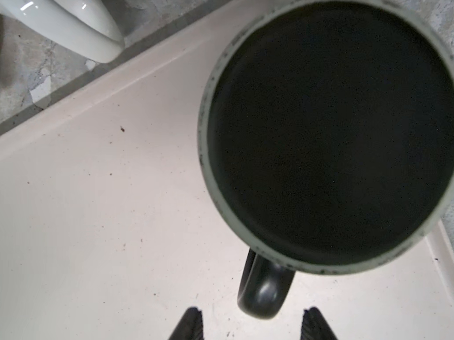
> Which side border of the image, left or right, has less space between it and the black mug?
right
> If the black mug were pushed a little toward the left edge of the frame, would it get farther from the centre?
no
